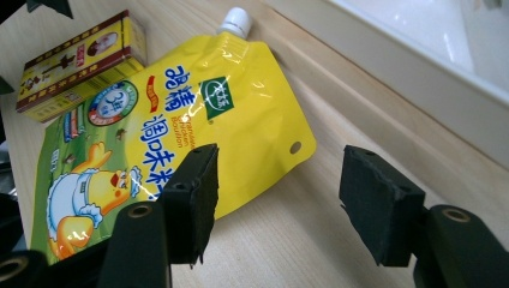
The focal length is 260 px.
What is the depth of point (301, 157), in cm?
12.0
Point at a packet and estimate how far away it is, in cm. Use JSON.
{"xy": [210, 96], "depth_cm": 17.1}
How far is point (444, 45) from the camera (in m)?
0.15
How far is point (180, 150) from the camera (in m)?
0.16
